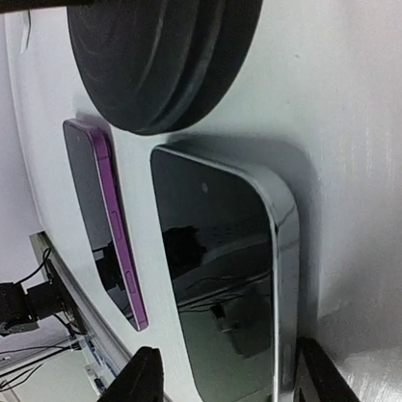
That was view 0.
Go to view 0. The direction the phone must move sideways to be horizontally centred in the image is right.
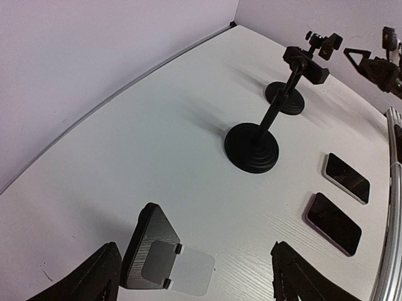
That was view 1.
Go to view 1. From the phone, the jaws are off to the left as seen in the photo.
